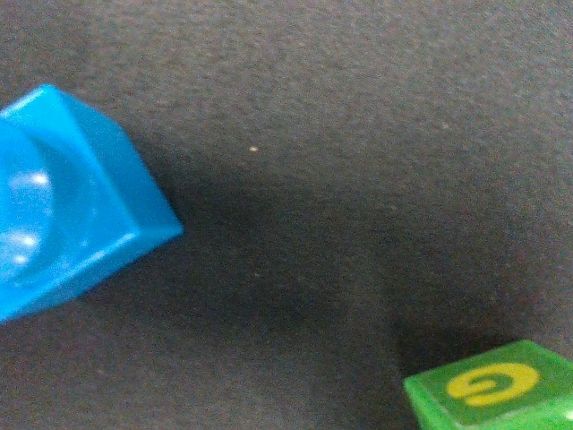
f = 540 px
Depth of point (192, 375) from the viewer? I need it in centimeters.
13.2 cm

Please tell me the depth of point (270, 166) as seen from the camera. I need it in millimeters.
131 mm

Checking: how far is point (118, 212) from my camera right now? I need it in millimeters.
94 mm

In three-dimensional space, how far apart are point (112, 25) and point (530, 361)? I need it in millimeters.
122 mm

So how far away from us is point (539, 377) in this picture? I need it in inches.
4.2 in

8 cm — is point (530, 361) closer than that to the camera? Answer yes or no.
no

